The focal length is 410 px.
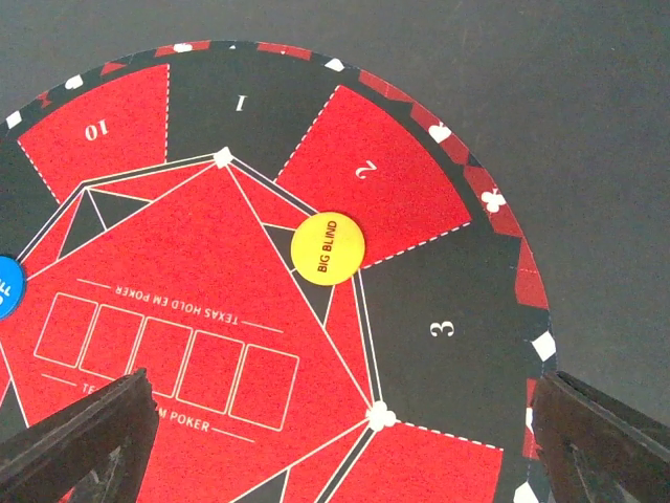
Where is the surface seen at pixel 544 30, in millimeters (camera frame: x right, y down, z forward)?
(153, -158, 290)

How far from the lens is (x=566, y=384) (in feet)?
0.27

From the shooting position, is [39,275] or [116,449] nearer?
[116,449]

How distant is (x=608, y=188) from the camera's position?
0.844 ft

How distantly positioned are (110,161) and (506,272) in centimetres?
29.5

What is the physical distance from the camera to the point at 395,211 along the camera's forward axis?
0.887 feet

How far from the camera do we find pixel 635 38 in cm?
27.9

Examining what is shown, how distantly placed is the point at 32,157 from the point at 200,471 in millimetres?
272

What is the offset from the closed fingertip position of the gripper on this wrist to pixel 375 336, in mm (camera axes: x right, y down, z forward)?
(25, 19, 158)

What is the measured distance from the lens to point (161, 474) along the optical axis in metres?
0.25

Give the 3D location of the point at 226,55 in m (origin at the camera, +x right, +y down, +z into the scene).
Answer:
(-0.082, -0.155, 0.320)

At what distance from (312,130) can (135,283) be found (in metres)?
0.17

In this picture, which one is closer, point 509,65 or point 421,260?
point 421,260

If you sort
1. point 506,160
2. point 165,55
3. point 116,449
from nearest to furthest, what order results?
1. point 116,449
2. point 506,160
3. point 165,55

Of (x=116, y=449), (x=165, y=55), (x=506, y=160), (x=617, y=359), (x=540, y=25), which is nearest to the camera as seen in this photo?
(x=116, y=449)

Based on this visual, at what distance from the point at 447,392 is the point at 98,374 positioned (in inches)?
8.92

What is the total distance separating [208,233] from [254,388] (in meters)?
0.11

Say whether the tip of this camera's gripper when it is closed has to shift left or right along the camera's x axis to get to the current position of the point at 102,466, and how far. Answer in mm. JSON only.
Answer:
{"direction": "left", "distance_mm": 48}

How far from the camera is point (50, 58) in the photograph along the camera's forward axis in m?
0.35

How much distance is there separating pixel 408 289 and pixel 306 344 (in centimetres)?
7.3

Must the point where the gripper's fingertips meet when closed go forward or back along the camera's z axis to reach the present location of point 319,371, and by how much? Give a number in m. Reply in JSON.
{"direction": "forward", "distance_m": 0.158}

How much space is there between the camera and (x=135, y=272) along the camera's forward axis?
0.940ft

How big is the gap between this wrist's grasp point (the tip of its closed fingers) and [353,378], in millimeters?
160

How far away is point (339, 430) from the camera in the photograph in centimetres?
24.3

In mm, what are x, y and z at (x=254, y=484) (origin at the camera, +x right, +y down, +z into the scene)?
(-45, 138, 243)

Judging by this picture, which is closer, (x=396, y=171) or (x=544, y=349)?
(x=544, y=349)

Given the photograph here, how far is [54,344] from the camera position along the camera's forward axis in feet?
0.93
